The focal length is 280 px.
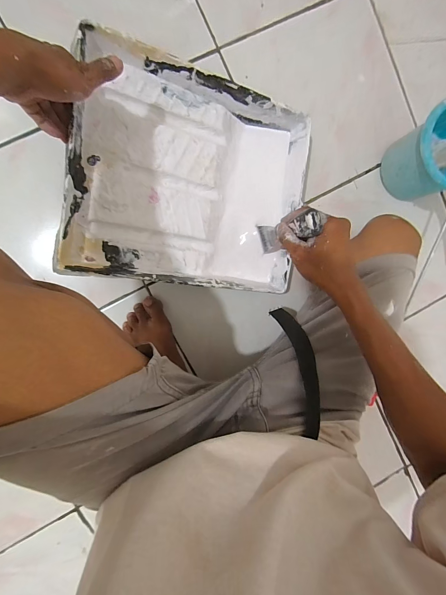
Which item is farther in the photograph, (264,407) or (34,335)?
(264,407)

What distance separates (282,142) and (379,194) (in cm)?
23.1

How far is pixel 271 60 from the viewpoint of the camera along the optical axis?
483 mm

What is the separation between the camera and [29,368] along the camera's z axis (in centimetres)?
15.2

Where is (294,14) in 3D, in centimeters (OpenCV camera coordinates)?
(12.8, -50.7, 48.8)

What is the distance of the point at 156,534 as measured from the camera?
173mm

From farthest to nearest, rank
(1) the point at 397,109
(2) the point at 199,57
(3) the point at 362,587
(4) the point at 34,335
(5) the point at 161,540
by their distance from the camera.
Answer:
(1) the point at 397,109 → (2) the point at 199,57 → (3) the point at 362,587 → (5) the point at 161,540 → (4) the point at 34,335

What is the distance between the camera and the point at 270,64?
1.589ft

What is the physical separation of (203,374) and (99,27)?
20.64 inches

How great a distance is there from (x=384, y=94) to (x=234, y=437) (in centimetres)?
65.8

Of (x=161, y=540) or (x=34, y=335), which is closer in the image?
(x=34, y=335)

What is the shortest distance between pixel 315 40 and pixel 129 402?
650 millimetres

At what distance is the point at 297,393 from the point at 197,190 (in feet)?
1.084

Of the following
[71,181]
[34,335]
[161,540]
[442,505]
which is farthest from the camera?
[71,181]

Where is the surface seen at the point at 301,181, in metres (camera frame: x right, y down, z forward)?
(0.130, -0.194, 0.460)

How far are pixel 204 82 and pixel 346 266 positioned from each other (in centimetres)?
32.7

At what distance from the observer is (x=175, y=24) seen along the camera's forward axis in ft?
1.522

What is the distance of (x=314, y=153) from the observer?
0.522 meters

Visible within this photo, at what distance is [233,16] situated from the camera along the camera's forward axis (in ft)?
1.556

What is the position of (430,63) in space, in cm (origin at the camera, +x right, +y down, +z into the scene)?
(41.6, -47.1, 55.5)

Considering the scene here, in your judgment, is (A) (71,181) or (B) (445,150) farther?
(B) (445,150)

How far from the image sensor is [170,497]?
0.652 ft

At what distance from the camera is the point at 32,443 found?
0.169 m
